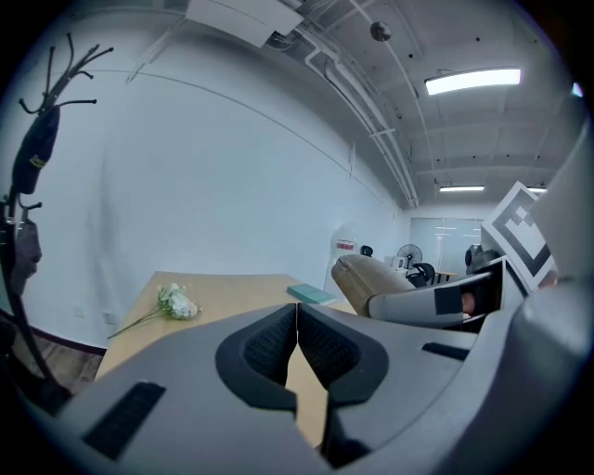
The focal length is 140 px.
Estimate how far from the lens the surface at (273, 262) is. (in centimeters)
Seen from the camera, the surface at (273, 262) lies at a depth of 126.2 cm.
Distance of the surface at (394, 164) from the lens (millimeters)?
Measured from the camera, the surface at (394, 164) is 2288 mm away.
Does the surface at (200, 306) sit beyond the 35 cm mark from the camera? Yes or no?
Yes.
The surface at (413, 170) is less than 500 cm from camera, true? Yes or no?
Yes.
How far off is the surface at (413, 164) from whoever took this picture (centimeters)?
The depth of the surface at (413, 164) is 321.7 cm.
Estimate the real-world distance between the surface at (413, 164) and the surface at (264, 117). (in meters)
The 3D distance between the surface at (413, 164) and the surface at (264, 117) comes to 4.376 m.
